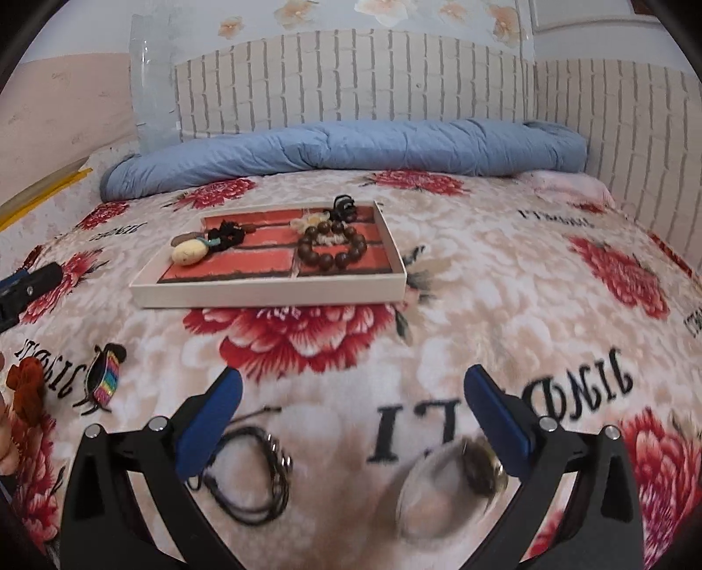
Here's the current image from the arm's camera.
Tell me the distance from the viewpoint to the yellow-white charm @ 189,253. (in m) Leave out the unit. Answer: 0.321
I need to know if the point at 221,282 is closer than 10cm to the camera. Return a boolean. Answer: False
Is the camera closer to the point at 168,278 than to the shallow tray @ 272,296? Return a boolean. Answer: False
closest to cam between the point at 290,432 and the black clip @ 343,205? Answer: point at 290,432
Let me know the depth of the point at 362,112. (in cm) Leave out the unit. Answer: 105.5
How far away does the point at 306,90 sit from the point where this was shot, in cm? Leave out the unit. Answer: 97.8
